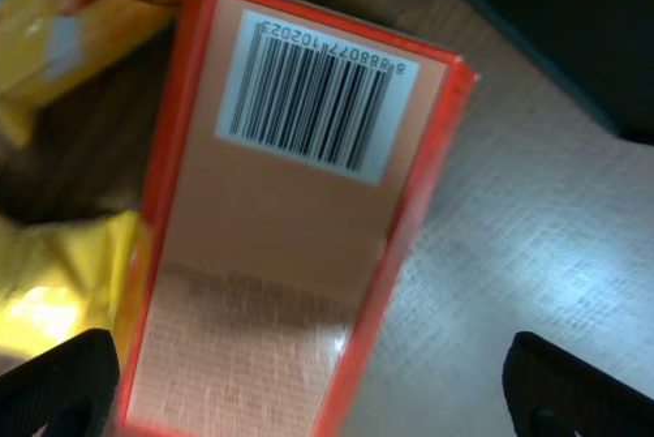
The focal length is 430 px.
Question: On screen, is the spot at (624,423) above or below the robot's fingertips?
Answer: below

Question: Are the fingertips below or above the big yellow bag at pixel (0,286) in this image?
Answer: below

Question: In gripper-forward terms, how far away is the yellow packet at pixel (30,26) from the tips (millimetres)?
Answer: roughly 51 millimetres

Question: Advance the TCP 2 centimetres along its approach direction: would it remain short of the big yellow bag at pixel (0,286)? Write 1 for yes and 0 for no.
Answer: 1

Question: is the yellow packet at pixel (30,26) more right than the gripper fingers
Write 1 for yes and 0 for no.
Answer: 0

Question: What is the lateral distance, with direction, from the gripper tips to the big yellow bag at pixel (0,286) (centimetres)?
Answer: 9.0 centimetres to the left

